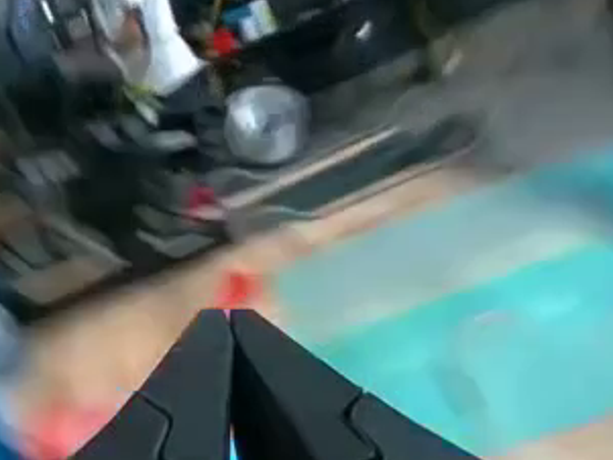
Measure the straight-line distance from the spot at pixel column 131, row 298 to the spot at pixel column 214, row 45. In metres, please. Round it. Tell me briefly. It's about 3.7 m.
Measure the straight-line distance from the spot at pixel column 365, row 21 to the spot at pixel column 265, row 125. In metres, please. Round it. Tell me briefly. It's about 1.7 m.
Measure the straight-line distance from the spot at pixel column 442, row 25 to the spot at pixel column 277, row 261. In metres, please. Round it. Tell me briefly. It's about 4.7 m.
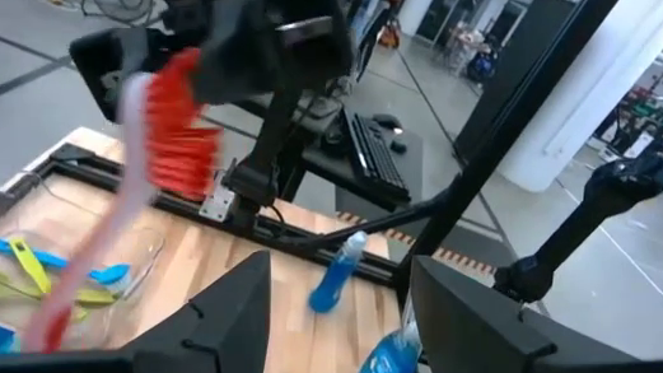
Measure the straight-line distance from the spot at pixel column 160, row 247 to the spot at pixel column 622, row 343. In metres, please. Round it. Tell me briefly. It's about 3.0 m.
Measure the straight-line distance from the spot at pixel column 279, row 262 to the spot at pixel column 298, row 21. In metres, please. Round it. Tell me briefly. It's about 0.6 m.
Measure the straight-line distance from the spot at pixel column 110, row 309 to the spot at pixel column 218, row 78. In metres, please. Round it. Tell me briefly. It's about 0.5 m.
